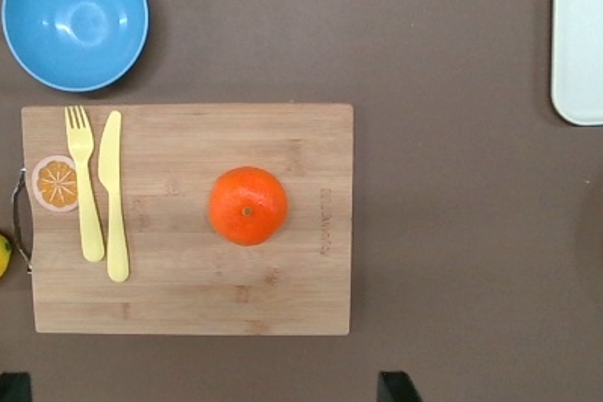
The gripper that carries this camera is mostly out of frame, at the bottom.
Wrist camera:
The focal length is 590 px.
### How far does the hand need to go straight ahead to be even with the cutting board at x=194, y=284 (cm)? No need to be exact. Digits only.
43

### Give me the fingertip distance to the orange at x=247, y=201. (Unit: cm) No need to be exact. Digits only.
36

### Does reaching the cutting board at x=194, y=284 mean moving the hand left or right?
left

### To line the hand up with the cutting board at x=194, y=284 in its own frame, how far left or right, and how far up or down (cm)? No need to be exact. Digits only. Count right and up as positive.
(-4, -10)

